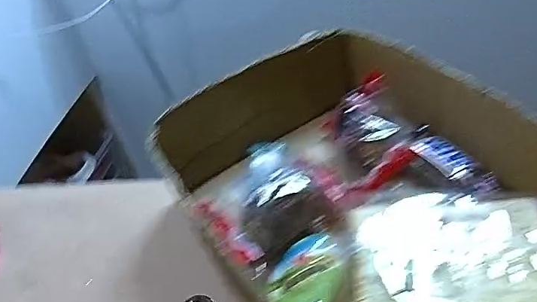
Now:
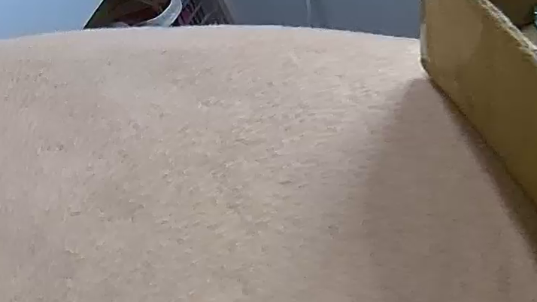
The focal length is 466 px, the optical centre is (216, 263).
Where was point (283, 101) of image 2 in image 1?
[111, 223]
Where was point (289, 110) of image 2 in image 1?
[113, 227]
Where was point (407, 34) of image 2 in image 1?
hidden
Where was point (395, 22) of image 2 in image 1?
hidden
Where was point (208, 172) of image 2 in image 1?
[73, 262]
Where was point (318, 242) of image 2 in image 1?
[120, 287]
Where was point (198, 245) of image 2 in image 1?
[65, 296]
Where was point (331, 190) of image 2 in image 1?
[128, 263]
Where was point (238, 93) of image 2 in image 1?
[90, 221]
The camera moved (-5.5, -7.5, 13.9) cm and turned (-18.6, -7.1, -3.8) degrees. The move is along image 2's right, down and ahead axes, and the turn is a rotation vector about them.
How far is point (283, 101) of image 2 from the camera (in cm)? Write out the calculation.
In image 1: (111, 223)
Lens distortion: too large to triangulate
Estimated depth ≈ 16.5 cm
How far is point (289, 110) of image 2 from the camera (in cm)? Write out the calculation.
In image 1: (113, 227)
Lens distortion: too large to triangulate
Estimated depth ≈ 16.3 cm
